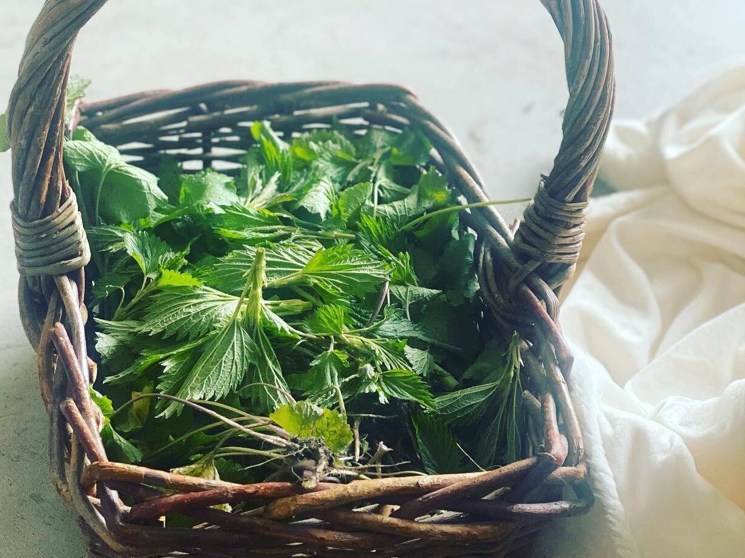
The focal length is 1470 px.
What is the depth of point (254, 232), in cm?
72.7
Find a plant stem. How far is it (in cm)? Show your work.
Pixel: (458, 208)
Edge pixels: (402, 228), (530, 198)
Size in the image = √((530 − 402)² + (228 − 198)²) = 131 px
Physical size ≈ 6.7 cm
Depth = focal length × physical size / size in the image = 1470 × 6.7 / 131 = 75.2 cm
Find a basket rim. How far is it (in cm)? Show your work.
Pixel: (284, 493)
Edge pixels: (122, 98), (407, 536)
Size in the image = √((407 − 122)² + (536 − 98)²) = 523 px
Physical size ≈ 21.7 cm
Depth = focal length × physical size / size in the image = 1470 × 21.7 / 523 = 61.0 cm
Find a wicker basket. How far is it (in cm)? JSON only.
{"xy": [322, 535], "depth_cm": 59.8}
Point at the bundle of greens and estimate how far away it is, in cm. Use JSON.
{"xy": [290, 313], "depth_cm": 68.5}
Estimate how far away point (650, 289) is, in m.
0.838
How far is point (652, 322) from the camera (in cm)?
82.0
